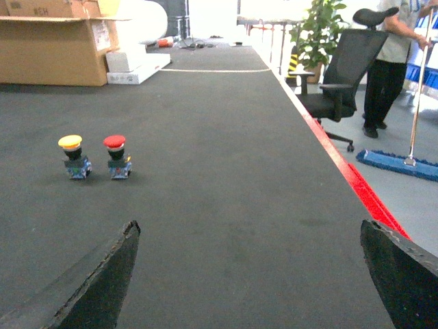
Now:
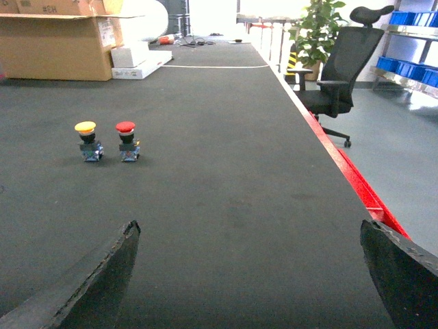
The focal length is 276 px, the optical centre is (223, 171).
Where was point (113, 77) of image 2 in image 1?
[108, 82]
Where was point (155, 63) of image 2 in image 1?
[153, 67]
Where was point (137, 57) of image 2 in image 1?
[133, 62]
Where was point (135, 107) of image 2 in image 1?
[129, 116]
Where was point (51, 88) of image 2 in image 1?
[43, 94]
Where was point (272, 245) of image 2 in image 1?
[279, 285]
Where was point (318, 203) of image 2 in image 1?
[330, 230]
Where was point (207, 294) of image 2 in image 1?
out of view
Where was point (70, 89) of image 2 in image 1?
[62, 95]
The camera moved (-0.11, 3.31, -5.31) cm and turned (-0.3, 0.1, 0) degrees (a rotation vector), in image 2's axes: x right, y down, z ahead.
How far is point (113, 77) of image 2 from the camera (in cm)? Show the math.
Match in image 1: (108, 82)
Lens distortion: small
Corrected for the turn = (108, 82) rotated by (0.3, -0.1, 0) degrees = (107, 80)
Parallax in x = 107 − 113 = -6 px, too small to triangulate
Estimated depth ≈ 120.9 cm
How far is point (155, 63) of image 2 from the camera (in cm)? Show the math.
Match in image 1: (153, 67)
Lens distortion: small
Corrected for the turn = (153, 67) rotated by (0.3, -0.1, 0) degrees = (152, 65)
Parallax in x = 152 − 155 = -3 px, too small to triangulate
Estimated depth ≈ 136.5 cm
